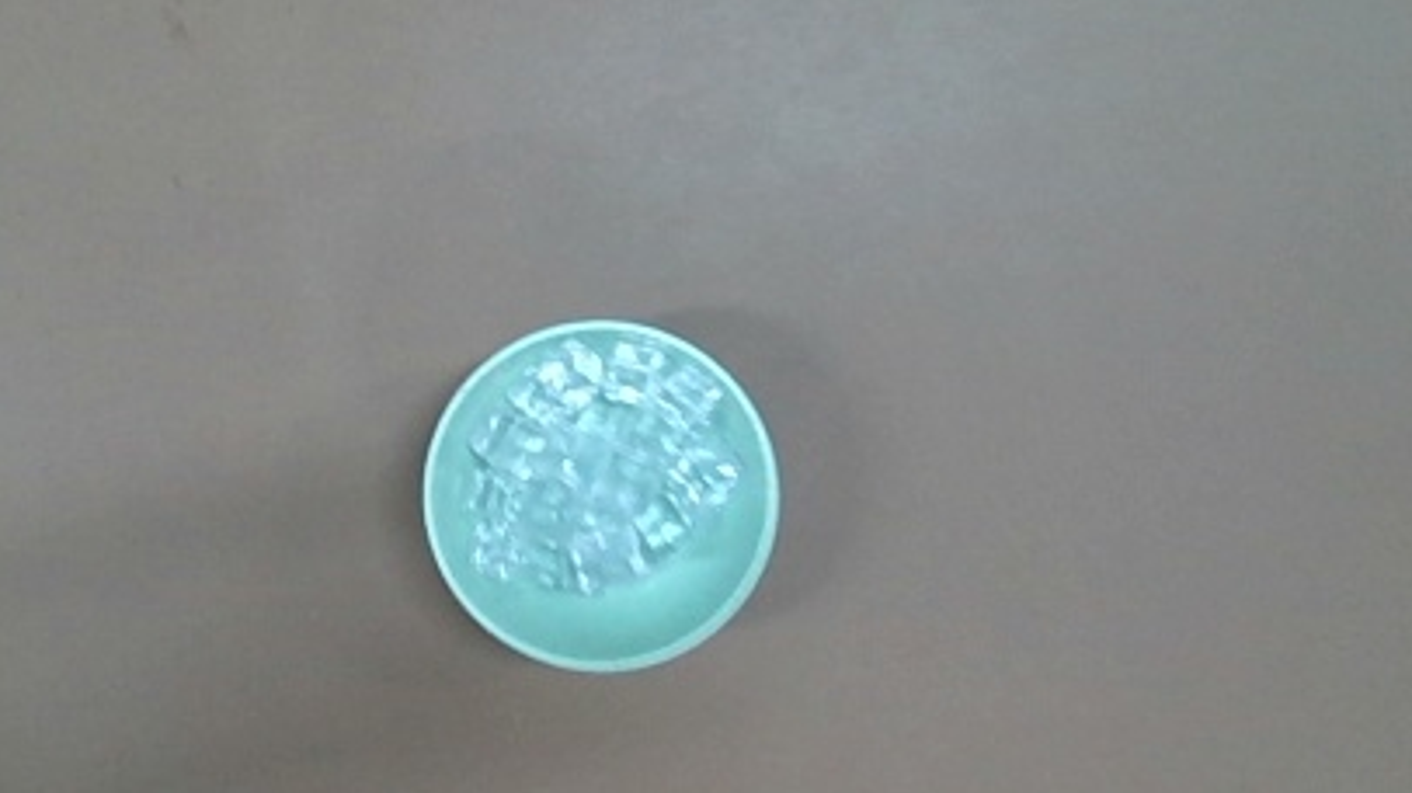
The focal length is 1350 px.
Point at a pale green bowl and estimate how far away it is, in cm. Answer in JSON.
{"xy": [641, 627], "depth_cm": 53.6}
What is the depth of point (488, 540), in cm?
53.7
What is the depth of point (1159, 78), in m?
0.53
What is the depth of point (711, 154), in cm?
53.2
